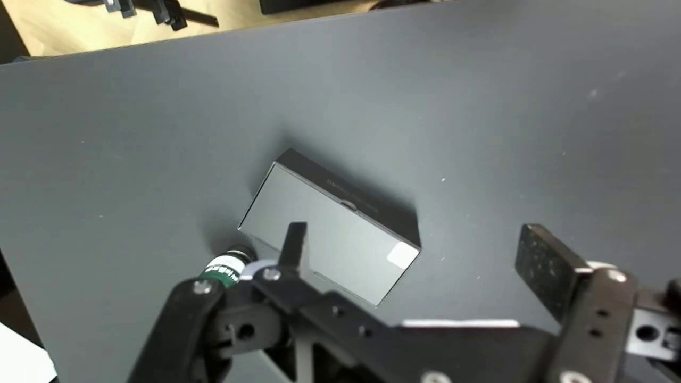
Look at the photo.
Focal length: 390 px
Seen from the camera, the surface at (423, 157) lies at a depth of 499 mm.
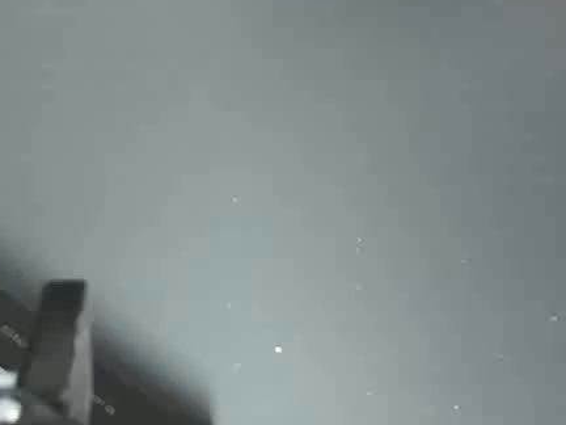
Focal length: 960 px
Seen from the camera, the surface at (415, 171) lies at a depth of 512 mm.
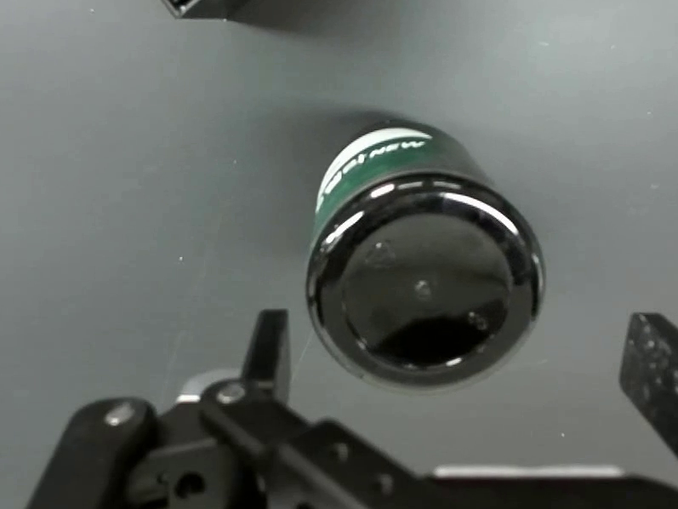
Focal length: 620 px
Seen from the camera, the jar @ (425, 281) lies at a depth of 165 mm.
